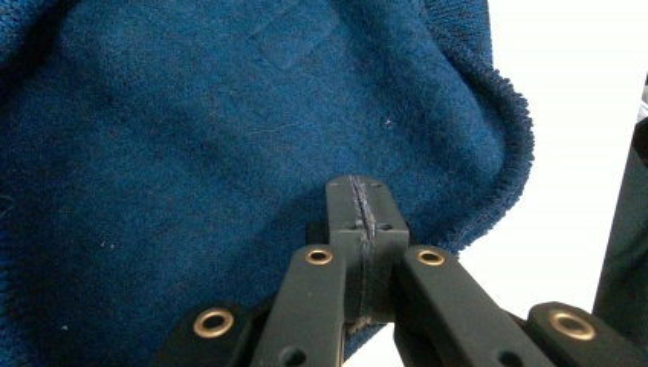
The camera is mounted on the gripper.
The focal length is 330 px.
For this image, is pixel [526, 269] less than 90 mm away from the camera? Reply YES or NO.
NO
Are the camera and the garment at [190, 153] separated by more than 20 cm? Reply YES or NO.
NO
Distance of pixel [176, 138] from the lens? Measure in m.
0.110 m or so.
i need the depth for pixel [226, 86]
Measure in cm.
It's roughly 11.4 cm from the lens.
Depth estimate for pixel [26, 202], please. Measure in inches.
About 3.9 in.
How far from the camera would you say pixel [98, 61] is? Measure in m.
Depth: 0.101 m.
